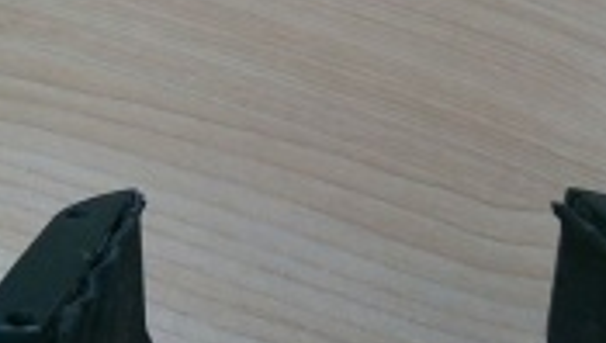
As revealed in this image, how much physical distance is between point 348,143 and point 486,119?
0.128ft

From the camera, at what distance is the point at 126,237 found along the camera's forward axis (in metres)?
0.091

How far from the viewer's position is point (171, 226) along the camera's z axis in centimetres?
17.8

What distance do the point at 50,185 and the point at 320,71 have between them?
7.9 cm

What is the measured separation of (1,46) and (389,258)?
12.3 cm

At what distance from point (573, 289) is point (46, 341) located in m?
0.064

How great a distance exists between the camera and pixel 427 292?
0.170 meters

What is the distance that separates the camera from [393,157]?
0.193m

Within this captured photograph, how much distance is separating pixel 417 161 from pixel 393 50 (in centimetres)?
4.0

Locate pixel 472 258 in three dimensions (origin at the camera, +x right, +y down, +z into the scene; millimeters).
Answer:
(40, 20, 177)

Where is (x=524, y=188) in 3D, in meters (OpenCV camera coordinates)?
(0.055, 0.004, 0.189)

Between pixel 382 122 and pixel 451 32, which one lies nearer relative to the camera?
pixel 382 122

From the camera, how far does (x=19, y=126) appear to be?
0.635ft

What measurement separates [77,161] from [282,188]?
2.04 inches

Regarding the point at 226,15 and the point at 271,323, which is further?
the point at 226,15

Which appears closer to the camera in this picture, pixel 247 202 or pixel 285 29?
pixel 247 202

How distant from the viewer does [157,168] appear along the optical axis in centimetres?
18.8

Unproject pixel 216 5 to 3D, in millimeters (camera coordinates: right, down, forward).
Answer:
(-26, -49, 225)

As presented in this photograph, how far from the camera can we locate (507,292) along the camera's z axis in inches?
6.75

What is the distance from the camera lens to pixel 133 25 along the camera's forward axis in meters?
0.218

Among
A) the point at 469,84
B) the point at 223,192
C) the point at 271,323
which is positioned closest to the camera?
the point at 271,323

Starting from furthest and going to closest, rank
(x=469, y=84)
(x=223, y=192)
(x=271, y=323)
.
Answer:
(x=469, y=84) > (x=223, y=192) > (x=271, y=323)

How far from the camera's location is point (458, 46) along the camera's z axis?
219 millimetres
